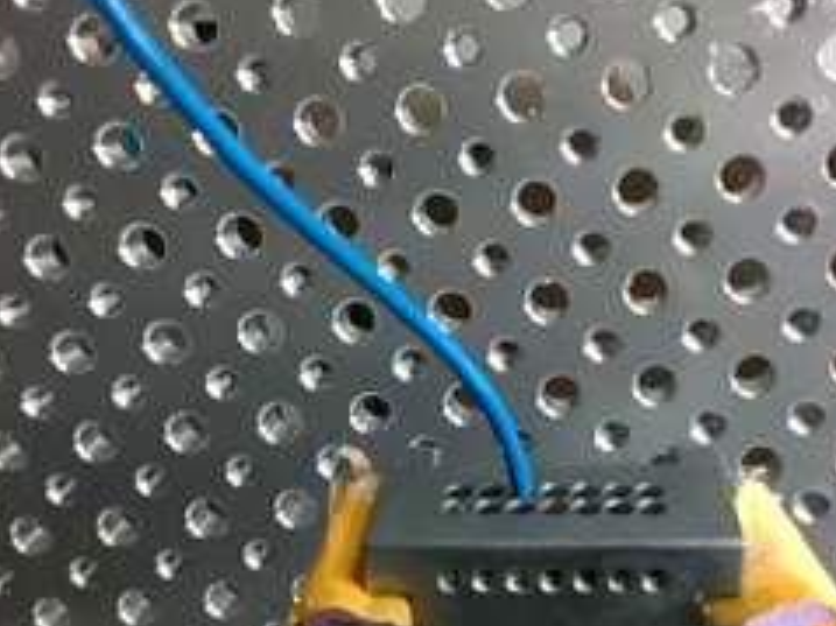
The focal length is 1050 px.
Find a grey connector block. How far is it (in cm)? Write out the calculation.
Location: (606, 554)
Edges: (367, 554), (738, 539)
Span in the image = √((738 − 367)² + (554 − 539)²) = 371 px
Physical span ≈ 4.2 cm
Depth = focal length × physical span ÷ span in the image = 1050 × 4.2 ÷ 371 = 11.9 cm
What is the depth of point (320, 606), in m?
0.120
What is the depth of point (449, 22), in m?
0.198
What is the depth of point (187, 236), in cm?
21.3
